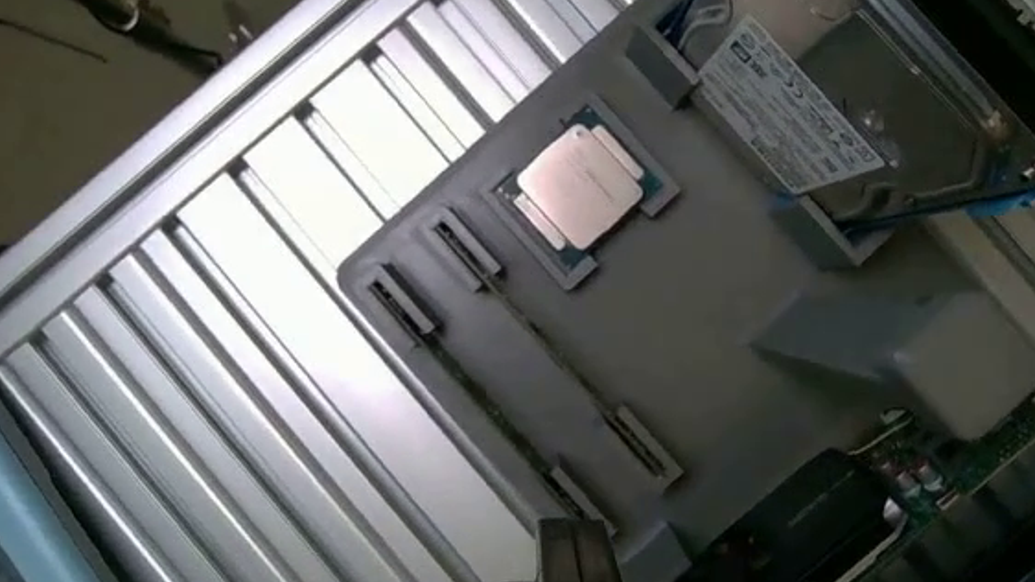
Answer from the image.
With the camera at the origin and axes x right, y down, z forward, what are the coordinates of the processor chip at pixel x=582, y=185 in centimetres? Answer: (2.9, -3.5, 30.1)
position of the silver hard drive wrt camera, x right, y down, z forward, units centimetres? Answer: (9.4, -5.0, 20.8)
